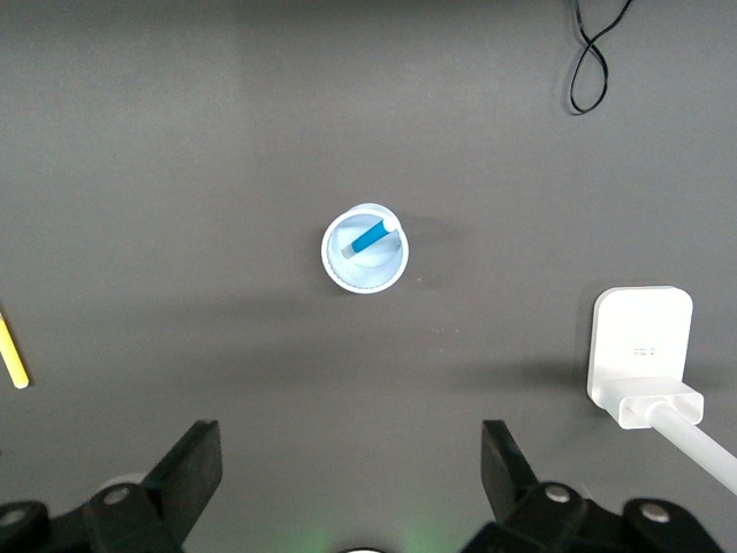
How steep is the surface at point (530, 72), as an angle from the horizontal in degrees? approximately 0°
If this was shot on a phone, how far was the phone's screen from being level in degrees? approximately 14°
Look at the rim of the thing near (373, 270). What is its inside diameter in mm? approximately 84 millimetres
